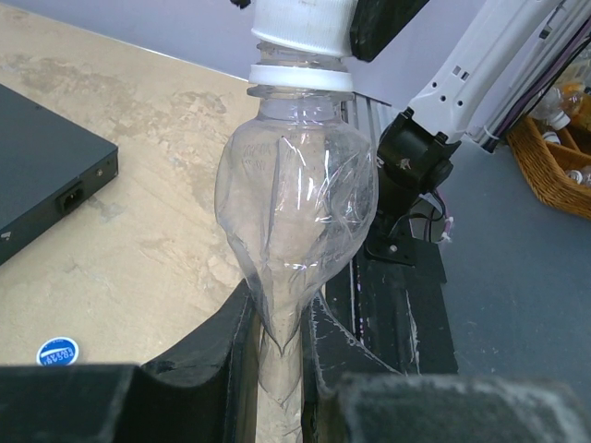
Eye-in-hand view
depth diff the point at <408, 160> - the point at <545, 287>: -10 centimetres.
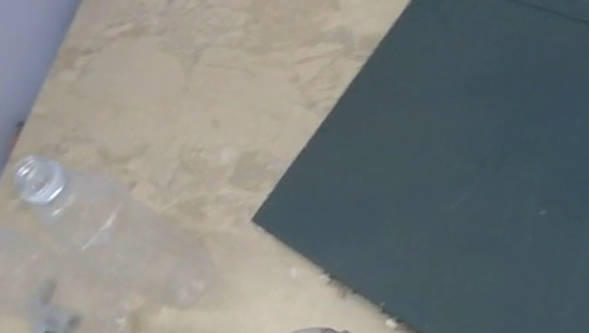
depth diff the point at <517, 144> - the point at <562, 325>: 7 centimetres.
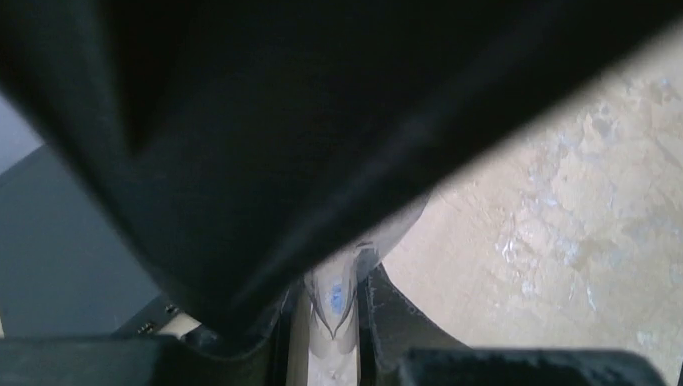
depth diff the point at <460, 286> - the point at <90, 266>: -6 centimetres.
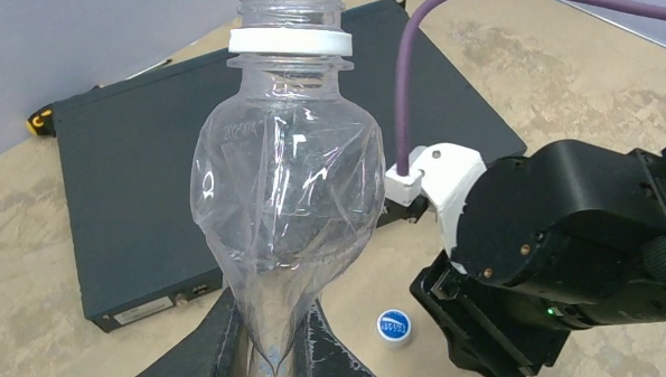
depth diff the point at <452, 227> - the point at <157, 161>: -21 centimetres.
